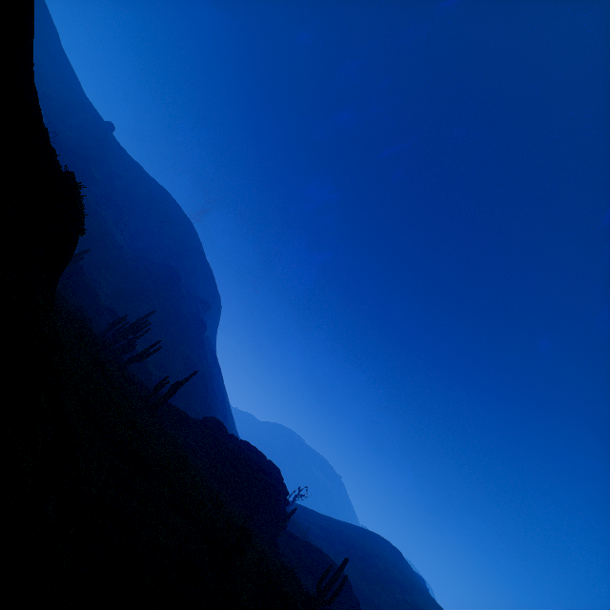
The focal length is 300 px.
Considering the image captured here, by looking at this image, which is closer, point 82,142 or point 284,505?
point 284,505

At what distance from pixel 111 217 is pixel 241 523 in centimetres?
7854

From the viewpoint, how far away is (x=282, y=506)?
32281mm

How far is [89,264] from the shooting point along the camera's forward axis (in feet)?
182

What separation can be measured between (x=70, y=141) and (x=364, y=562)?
379ft

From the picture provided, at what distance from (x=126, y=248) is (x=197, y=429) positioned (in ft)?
190

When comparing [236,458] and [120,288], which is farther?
[120,288]

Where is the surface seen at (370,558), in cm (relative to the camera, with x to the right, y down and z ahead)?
(1426, 5528, 6662)

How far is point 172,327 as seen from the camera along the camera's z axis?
221 ft

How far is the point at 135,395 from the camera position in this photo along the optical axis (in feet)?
65.5

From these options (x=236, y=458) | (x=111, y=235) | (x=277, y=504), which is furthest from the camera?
(x=111, y=235)

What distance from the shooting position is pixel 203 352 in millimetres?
77062

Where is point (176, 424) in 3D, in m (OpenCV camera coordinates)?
(-11.78, 10.99, 28.03)

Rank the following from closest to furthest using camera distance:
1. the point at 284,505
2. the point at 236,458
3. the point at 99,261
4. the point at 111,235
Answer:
the point at 236,458 → the point at 284,505 → the point at 99,261 → the point at 111,235

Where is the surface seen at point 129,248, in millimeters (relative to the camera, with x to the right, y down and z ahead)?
(-43314, -13969, 75125)

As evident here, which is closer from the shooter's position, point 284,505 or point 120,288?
point 284,505

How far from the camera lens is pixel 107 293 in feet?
182

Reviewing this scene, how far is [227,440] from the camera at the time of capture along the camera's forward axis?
103ft

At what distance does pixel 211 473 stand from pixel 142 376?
20.9 metres

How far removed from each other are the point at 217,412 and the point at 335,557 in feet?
127

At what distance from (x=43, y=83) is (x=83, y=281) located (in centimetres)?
7686

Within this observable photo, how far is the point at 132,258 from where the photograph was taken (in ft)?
234

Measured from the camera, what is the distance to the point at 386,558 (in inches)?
2852
